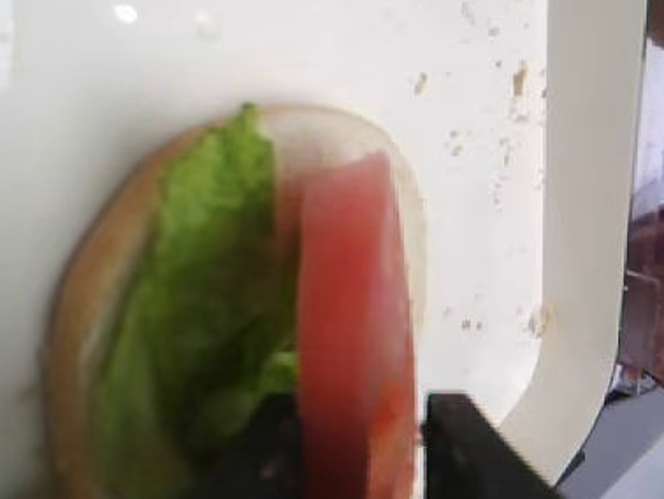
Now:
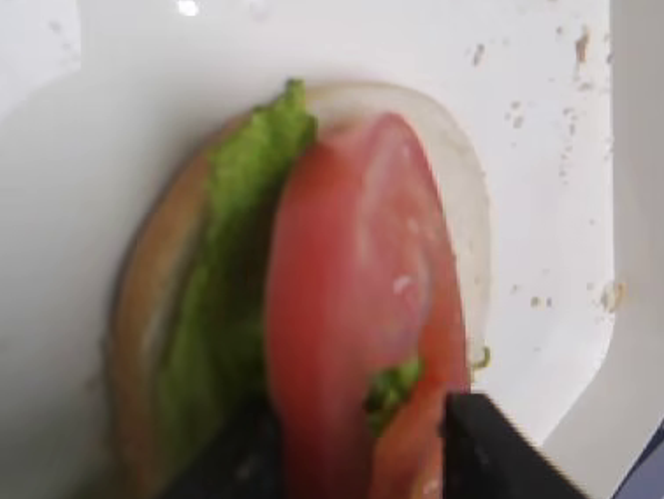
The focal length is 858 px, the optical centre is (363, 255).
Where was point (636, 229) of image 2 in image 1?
[564, 257]
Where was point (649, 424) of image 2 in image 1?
[570, 446]
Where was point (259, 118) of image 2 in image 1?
[213, 139]
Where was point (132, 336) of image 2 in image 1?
[69, 348]
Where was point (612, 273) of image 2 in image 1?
[540, 299]
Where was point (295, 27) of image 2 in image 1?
[246, 48]
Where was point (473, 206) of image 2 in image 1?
[411, 230]
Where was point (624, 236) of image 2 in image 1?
[553, 263]
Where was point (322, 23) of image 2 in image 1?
[272, 46]
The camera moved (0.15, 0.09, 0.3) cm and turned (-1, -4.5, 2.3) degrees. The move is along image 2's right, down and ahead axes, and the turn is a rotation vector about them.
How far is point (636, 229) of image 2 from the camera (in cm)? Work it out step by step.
In image 1: (564, 257)
Lens distortion: small
Corrected for the turn = (564, 257) rotated by (1, 4.5, -2.3) degrees = (636, 232)
Shift in y = 232 - 229 = 3 px, too small to triangulate
Depth by eye ~ 26.6 cm
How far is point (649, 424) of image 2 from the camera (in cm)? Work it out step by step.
In image 1: (570, 446)
Lens distortion: small
Corrected for the turn = (570, 446) rotated by (1, 4.5, -2.3) degrees = (649, 425)
Shift in y = 425 - 424 = 1 px, too small to triangulate
Depth by eye ~ 28.0 cm
